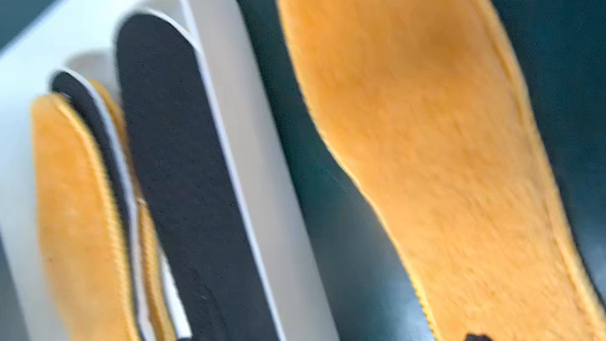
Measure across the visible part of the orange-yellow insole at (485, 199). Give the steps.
Actual size ~ 5.8 cm
Edges: (390, 237), (552, 173)
Size in pixels = sqrt((552 - 390)**2 + (237 - 173)**2) = 174 px
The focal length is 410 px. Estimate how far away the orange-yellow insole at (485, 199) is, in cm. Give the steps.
Distance = focal length * actual size / size in pixels = 410 * 5.8 / 174 = 13.7 cm
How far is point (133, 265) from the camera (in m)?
0.204
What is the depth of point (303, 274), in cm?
16.9
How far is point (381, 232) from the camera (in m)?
0.164
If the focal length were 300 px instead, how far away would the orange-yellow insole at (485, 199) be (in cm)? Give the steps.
Distance = focal length * actual size / size in pixels = 300 * 5.8 / 174 = 10.0 cm
